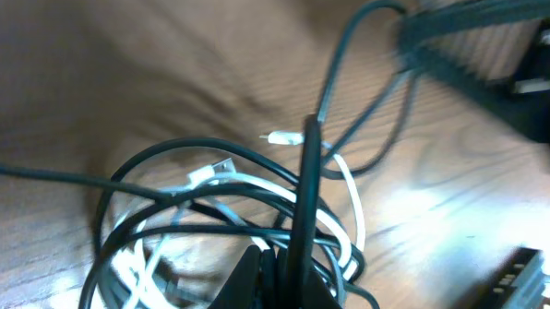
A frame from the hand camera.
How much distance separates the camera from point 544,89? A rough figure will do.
12cm, roughly.
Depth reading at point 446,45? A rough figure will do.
Around 14cm.
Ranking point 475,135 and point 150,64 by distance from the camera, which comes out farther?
The farther one is point 475,135.
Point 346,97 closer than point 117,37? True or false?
False
